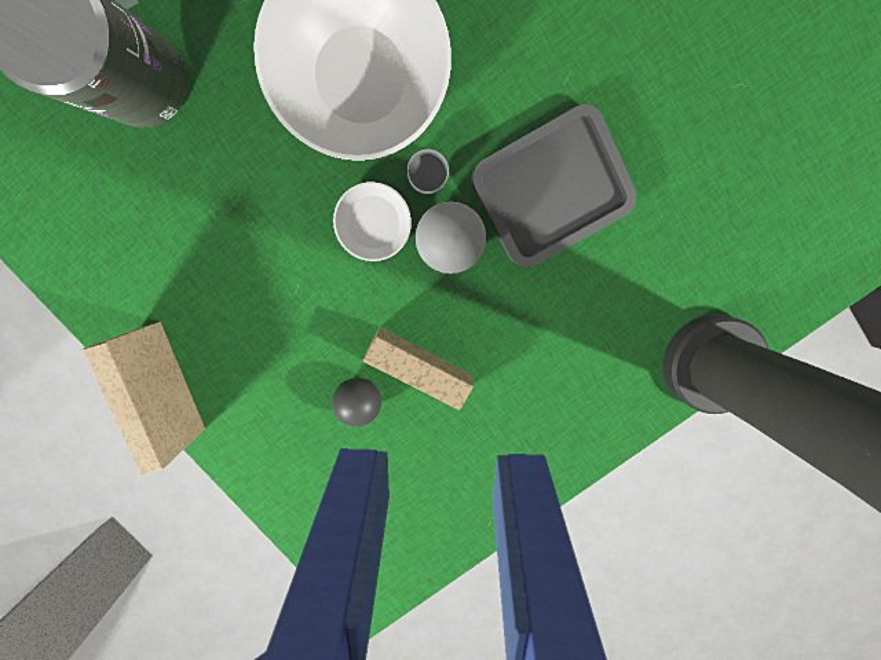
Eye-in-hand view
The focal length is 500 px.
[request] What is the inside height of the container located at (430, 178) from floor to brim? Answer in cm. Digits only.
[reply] 1.8
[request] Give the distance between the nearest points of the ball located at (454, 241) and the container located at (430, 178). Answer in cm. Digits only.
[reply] 1.1
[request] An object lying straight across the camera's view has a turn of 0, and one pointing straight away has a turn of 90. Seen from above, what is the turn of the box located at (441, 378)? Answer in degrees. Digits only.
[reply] 29
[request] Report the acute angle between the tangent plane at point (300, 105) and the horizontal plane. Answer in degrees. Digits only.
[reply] 45
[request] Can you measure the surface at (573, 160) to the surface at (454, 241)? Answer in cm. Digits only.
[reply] 13.0
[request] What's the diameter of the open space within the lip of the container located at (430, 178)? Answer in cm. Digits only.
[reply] 3.1
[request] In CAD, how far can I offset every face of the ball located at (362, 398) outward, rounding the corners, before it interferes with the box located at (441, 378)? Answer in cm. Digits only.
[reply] 1.9
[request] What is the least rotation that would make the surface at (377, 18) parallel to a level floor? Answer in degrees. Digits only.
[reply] 36
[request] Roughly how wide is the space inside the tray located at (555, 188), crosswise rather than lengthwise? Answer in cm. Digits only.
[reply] 8.1
